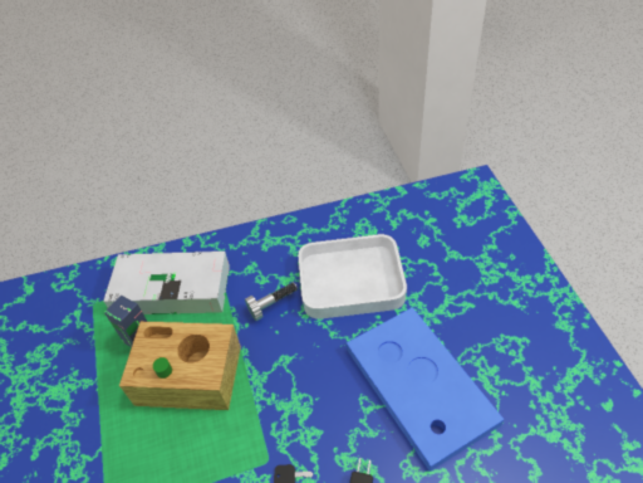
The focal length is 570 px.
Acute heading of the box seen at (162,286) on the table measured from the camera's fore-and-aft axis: 85 degrees
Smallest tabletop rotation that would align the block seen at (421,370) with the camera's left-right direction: 61 degrees
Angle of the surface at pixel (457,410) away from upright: 90 degrees
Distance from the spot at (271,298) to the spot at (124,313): 0.22 m
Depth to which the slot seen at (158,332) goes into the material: 0.02 m
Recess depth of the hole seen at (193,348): 0.05 m
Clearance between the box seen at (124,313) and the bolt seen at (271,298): 0.15 m
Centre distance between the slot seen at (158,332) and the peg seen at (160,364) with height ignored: 0.06 m
